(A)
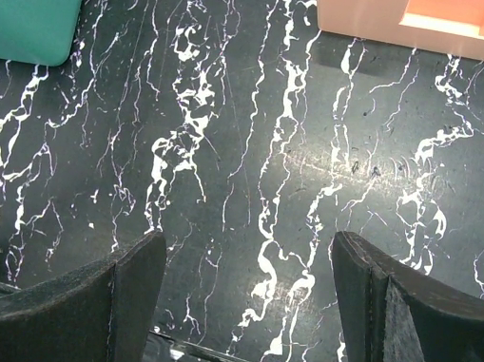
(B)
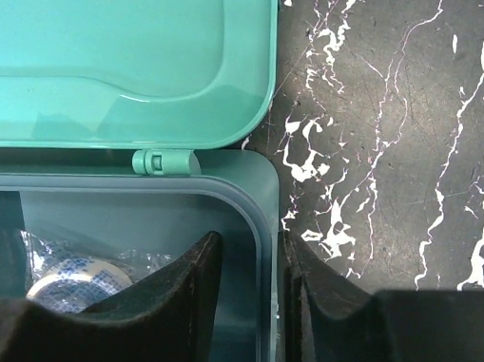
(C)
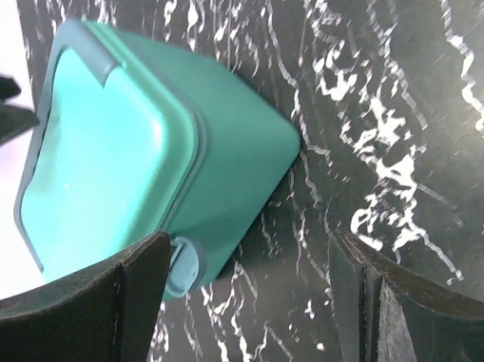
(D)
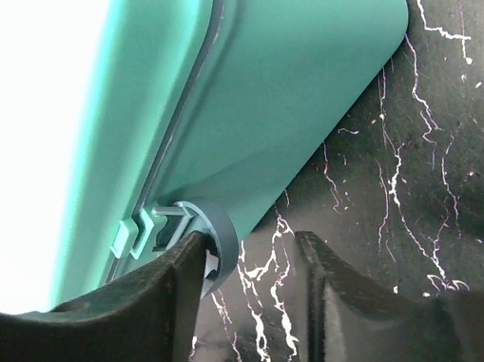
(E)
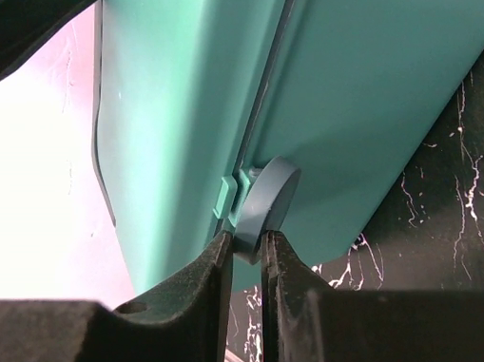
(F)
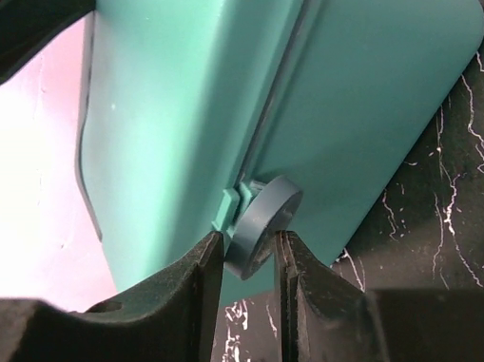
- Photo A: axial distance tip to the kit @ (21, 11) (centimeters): 30
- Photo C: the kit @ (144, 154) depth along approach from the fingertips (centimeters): 8
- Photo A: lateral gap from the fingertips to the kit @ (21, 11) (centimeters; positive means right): -23
